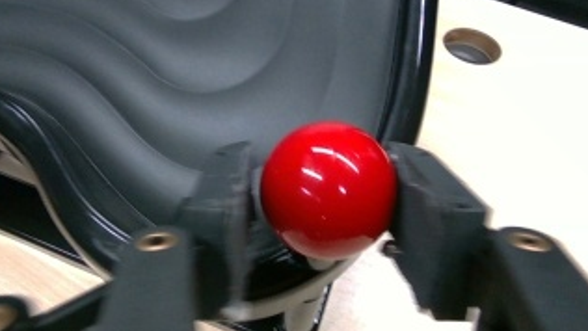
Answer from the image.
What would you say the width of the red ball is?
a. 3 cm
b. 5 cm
a

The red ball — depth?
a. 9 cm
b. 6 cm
a

